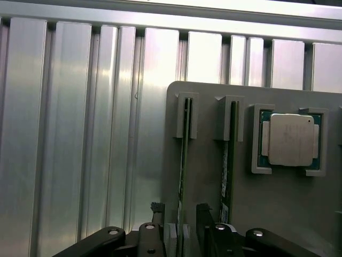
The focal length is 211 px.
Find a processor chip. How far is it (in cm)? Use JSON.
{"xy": [291, 140], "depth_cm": 17.3}
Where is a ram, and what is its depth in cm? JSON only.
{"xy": [183, 155], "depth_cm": 16.8}
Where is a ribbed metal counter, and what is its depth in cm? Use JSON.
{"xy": [69, 139], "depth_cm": 18.5}
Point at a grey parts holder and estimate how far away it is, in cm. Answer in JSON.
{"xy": [205, 176], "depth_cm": 18.2}
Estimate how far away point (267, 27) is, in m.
0.197
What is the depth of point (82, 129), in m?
0.186
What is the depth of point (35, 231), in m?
0.182
